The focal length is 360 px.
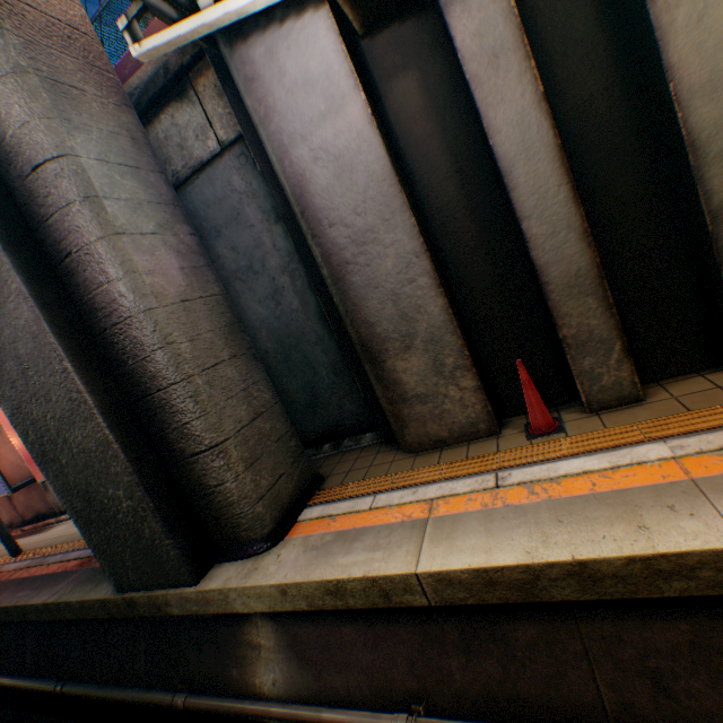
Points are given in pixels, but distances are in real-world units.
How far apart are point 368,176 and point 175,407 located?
3.22 metres

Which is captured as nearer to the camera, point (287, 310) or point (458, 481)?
point (458, 481)

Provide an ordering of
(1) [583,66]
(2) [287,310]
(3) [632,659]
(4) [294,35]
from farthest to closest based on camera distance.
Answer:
(2) [287,310]
(4) [294,35]
(1) [583,66]
(3) [632,659]

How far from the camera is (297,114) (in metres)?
3.95

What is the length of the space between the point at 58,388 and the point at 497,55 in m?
5.33

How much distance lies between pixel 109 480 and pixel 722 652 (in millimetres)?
5254

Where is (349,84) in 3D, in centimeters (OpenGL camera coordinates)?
(-12, 283, -369)

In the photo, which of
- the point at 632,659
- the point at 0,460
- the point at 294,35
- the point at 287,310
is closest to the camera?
the point at 632,659

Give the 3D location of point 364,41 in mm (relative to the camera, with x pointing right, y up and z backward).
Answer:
(30, 3409, -3848)

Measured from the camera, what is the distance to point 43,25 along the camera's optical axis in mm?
3688

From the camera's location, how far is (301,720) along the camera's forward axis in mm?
3180

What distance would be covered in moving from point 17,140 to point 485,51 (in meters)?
4.45

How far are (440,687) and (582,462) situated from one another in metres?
2.17

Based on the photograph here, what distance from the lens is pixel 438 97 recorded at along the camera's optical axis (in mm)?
3777

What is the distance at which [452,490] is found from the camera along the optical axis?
3609 millimetres

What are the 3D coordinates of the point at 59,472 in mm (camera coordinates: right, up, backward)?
(-3549, -1307, -4246)

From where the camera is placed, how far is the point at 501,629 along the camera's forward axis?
2.72 metres

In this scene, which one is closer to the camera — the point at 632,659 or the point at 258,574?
the point at 632,659

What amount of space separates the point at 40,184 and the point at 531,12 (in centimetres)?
494

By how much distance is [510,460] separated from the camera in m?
3.67

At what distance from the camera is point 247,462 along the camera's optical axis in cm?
416

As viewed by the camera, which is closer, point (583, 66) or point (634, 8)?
point (634, 8)

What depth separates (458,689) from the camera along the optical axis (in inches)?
110
